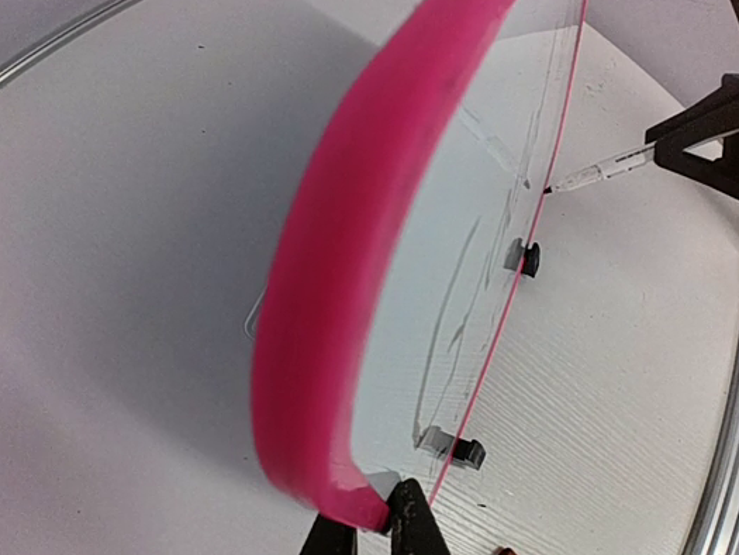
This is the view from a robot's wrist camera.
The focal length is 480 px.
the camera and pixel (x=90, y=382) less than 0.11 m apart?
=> No
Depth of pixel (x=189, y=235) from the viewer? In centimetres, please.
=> 30.5 cm.
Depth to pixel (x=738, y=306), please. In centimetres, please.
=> 43.3 cm.
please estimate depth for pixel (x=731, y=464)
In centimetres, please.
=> It's about 33.8 cm away.
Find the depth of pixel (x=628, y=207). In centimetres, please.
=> Roughly 43.2 cm from the viewpoint.
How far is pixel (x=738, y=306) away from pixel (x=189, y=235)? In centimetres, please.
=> About 55.8 cm apart.
